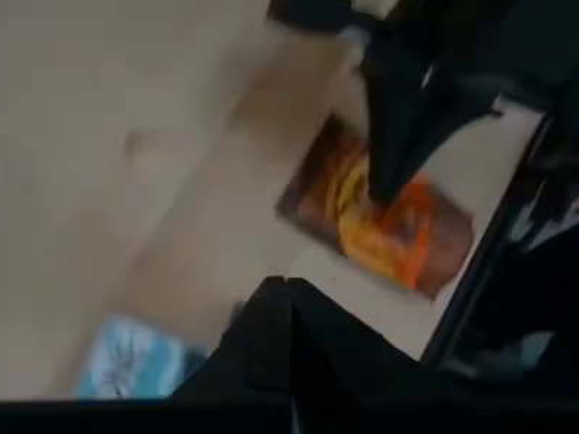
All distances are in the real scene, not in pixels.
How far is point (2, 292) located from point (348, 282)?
about 20.5 cm
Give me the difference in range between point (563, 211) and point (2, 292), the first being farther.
about 11.8 cm
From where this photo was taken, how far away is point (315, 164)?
about 30.4 cm
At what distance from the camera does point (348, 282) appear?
about 31.4 cm
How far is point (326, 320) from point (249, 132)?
about 22.0 cm
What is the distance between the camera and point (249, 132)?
about 28.9 cm
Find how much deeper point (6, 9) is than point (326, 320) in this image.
about 15.5 cm
